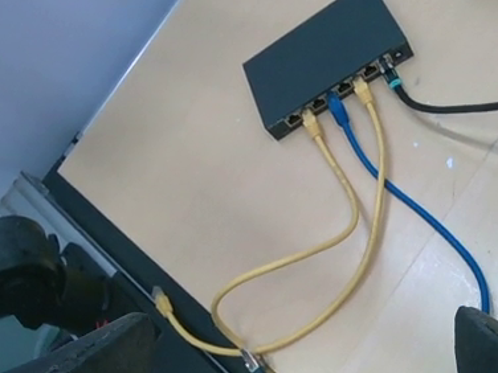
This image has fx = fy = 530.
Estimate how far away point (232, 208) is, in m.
0.530
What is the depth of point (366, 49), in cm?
48.9
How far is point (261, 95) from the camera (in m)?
0.531
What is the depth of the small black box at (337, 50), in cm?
51.0
